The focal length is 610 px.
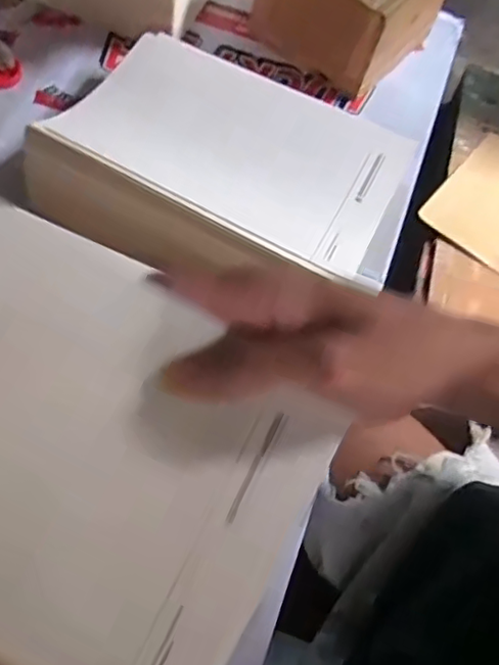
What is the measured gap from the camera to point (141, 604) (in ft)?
0.781

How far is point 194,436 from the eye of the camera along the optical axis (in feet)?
0.839

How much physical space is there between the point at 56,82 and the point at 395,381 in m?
0.417

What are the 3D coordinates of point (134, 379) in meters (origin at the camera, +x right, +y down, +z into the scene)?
(-0.049, 0.020, 0.253)

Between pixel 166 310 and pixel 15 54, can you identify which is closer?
pixel 166 310

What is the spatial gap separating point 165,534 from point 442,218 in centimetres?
122.2

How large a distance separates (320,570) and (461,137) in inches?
49.67

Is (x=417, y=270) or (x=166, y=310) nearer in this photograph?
(x=166, y=310)

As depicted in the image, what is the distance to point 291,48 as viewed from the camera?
21.49 inches

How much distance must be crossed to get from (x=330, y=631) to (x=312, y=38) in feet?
1.555

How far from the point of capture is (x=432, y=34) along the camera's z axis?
1.968 ft

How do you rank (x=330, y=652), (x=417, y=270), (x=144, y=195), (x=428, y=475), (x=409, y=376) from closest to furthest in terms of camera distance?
(x=409, y=376)
(x=144, y=195)
(x=330, y=652)
(x=428, y=475)
(x=417, y=270)

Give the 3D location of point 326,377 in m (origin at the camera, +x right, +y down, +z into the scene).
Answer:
(0.028, 0.018, 0.231)

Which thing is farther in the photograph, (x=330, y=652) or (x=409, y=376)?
(x=330, y=652)

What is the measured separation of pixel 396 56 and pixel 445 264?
767 mm

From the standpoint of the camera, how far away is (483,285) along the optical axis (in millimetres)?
1290

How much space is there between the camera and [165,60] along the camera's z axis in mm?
498

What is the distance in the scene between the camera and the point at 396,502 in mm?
497

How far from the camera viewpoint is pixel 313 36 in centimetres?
52.6

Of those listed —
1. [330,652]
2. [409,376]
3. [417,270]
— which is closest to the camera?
[409,376]

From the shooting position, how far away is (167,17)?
0.524 meters

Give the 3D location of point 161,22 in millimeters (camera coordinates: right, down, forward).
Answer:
(-77, -260, 529)

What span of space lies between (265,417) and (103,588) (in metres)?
0.095
